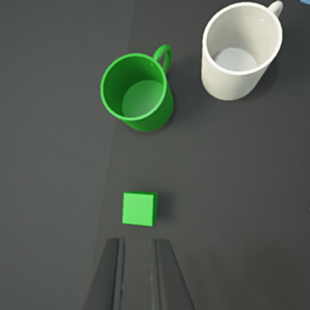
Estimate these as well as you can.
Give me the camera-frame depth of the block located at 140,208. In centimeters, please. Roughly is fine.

37 centimeters

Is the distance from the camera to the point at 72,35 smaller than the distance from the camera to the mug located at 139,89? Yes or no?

no

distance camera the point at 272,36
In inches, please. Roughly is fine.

12 inches

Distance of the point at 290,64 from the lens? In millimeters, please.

396 millimeters

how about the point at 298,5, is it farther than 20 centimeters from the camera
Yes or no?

yes

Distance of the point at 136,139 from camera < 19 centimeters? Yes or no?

no

